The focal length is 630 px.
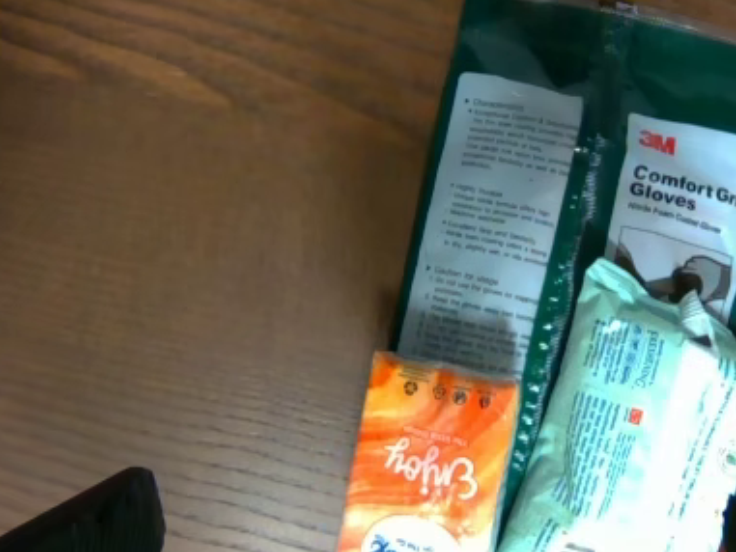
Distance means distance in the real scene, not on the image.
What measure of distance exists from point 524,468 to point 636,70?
163mm

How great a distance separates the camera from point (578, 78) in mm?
244

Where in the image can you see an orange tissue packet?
(425,496)

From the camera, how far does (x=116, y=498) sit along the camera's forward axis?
0.301 feet

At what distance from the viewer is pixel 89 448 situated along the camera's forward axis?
0.255m

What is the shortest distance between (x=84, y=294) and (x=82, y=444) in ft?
0.192

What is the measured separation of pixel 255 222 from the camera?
0.842 ft

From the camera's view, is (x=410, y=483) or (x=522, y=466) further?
(x=522, y=466)

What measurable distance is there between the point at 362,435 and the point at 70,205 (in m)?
0.150

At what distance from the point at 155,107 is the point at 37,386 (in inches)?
4.70

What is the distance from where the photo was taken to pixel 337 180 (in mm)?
256

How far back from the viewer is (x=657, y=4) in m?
0.252

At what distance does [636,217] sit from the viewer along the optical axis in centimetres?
23.4

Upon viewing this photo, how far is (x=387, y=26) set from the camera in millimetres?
259

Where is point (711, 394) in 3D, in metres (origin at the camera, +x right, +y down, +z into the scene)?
(0.118, 0.041, 0.203)

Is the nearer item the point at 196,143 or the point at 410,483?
the point at 410,483

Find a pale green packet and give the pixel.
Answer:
[648, 427]

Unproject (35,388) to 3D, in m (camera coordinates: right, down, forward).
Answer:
(-0.128, 0.044, 0.258)

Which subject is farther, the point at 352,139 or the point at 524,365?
the point at 352,139
